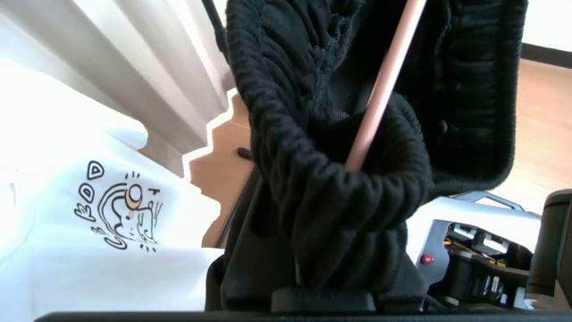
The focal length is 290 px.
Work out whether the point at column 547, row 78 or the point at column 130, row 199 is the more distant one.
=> The point at column 547, row 78.
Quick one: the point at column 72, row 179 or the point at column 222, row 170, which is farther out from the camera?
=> The point at column 222, row 170.
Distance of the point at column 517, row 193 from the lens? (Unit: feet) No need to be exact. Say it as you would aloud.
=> Four feet.
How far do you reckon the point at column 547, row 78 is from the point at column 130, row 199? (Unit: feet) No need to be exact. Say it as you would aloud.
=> Six feet.
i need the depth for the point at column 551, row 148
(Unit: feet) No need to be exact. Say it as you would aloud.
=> Four feet.
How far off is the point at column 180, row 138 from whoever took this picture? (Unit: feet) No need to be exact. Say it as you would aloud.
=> Four feet.
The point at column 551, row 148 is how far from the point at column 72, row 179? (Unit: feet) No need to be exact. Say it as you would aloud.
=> Five feet.
